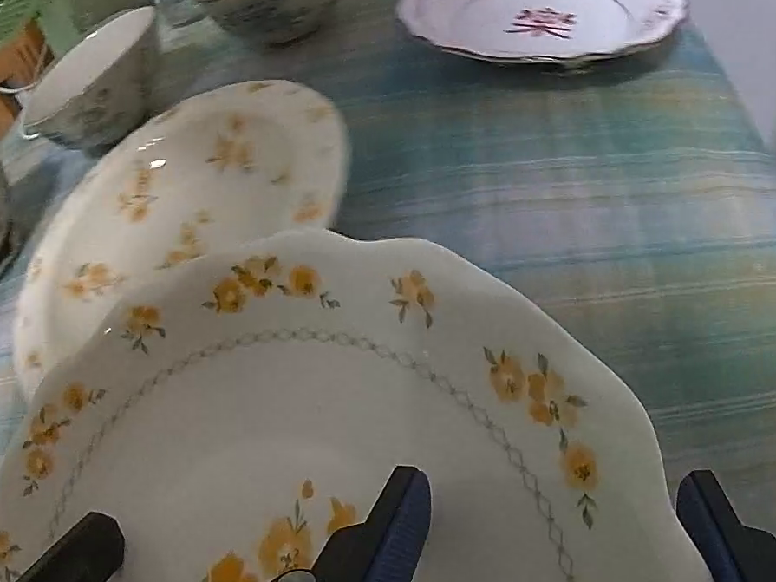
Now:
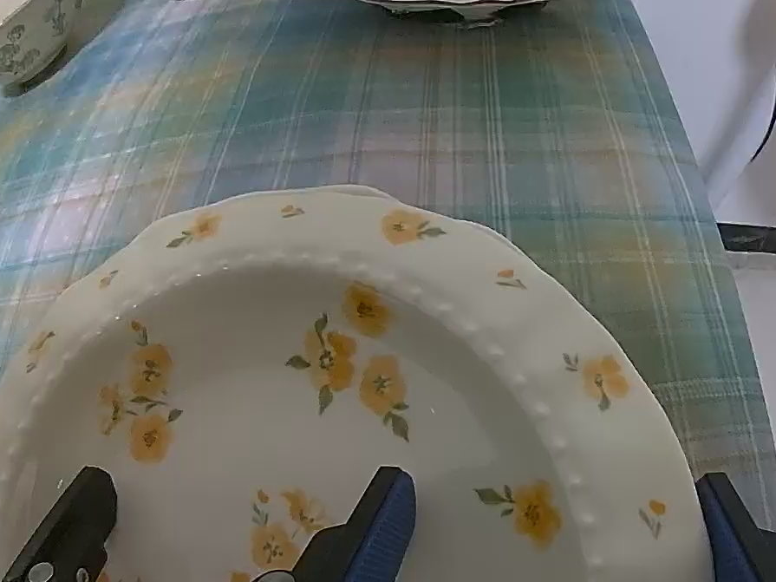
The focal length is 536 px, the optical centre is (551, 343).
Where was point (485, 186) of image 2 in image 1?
[619, 229]
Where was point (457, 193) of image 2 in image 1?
[595, 237]
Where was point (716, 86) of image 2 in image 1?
[768, 95]
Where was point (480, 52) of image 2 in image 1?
[584, 100]
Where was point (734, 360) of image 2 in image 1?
out of view
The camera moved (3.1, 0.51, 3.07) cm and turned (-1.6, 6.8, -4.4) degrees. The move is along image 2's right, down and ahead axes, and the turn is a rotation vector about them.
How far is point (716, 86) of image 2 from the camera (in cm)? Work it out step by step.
Match in image 1: (768, 95)
Lens distortion: too large to triangulate
Depth ≈ 69.5 cm
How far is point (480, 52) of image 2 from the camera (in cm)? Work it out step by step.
Match in image 1: (584, 100)
Lens distortion: too large to triangulate
Depth ≈ 23.1 cm
